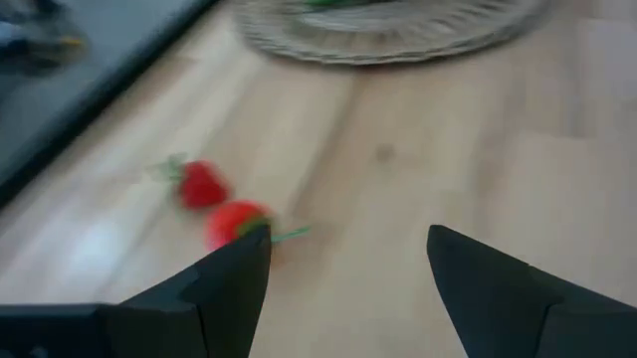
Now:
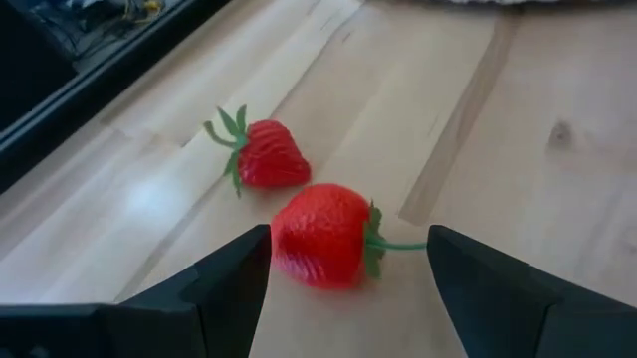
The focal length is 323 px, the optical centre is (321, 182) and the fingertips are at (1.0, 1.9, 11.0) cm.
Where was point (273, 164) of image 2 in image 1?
[204, 190]
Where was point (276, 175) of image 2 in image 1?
[207, 198]
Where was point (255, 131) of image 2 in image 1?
[189, 170]
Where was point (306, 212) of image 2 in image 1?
[226, 221]
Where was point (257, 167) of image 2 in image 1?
[194, 193]
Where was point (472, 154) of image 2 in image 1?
[333, 171]
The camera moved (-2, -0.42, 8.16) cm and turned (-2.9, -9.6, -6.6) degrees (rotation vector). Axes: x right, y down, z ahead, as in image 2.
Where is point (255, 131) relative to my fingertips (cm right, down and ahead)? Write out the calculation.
Same point in image 1: (189, 170)
Lens distortion: small
Without the rotation = (189, 170) rotated by (2.9, 9.6, 6.6) degrees = (251, 143)
Disparity in y = 143 - 131 = 12 px
Pixels from centre = 143 - 182 = -39 px
Depth = (focal length * move down - pixels from centre * move ahead) / disparity = (323 * (-0.42) - (-39) * 8.16) / 12 = (-135.66 - (-318.24)) / 12 = 182.58 / 12 = 15.2 cm
Right of the camera = (x - centre x) * depth / focal length = (255 - 321) * 15.2 / 323 = -3.1 cm
Down from the camera = (y - centre y) * depth / focal length = (131 - 182) * 15.2 / 323 = -2.4 cm
From the fingertips = (right, down, depth) - fingertips = (-3.1, -2.4, 15.2) - (1.0, 1.9, 11.0) = (-4.1, -4.3, 4.2) cm
Would closing now pinch that exact spot? no
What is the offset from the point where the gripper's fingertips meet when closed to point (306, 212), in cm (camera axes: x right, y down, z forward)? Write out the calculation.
Same point in image 1: (226, 221)
Lens distortion: small
Without the rotation = (226, 221) rotated by (2.9, 9.6, 6.6) degrees = (280, 196)
Disparity in x = 280 - 306 = -26 px
Pixels from centre = 280 - 321 = -41 px
Depth = (focal length * move right - pixels from centre * move ahead) / disparity = (323 * (-2) - (-41) * 8.16) / (-26) = (-646 - (-334.56)) / (-26) = -311.44 / (-26) = 12.0 cm
Right of the camera = (x - centre x) * depth / focal length = (306 - 321) * 12.0 / 323 = -0.6 cm
Down from the camera = (y - centre y) * depth / focal length = (212 - 182) * 12.0 / 323 = 1.1 cm
From the fingertips = (right, down, depth) - fingertips = (-0.6, 1.1, 12.0) - (1.0, 1.9, 11.0) = (-1.6, -0.8, 1.0) cm
Would closing now pinch that exact spot? maybe
